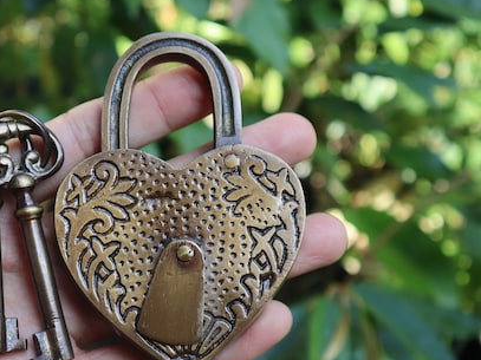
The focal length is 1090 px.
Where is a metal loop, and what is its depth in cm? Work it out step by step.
Position in the image: (171, 54)
Endpoints: (105, 89), (236, 80)
Apparent size = √((236 - 105)² + (89 - 80)²) = 131 px
True size ≈ 3.5 cm
Depth = focal length × true size / apparent size = 1090 × 3.5 / 131 = 29.1 cm
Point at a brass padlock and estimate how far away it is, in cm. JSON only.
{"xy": [179, 220], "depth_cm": 28.2}
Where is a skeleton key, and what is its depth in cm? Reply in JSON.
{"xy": [28, 213], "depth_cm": 27.4}
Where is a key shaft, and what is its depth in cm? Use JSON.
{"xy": [43, 280], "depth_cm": 27.3}
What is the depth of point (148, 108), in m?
0.292
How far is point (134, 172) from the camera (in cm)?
28.3
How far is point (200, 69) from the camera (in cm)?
28.9
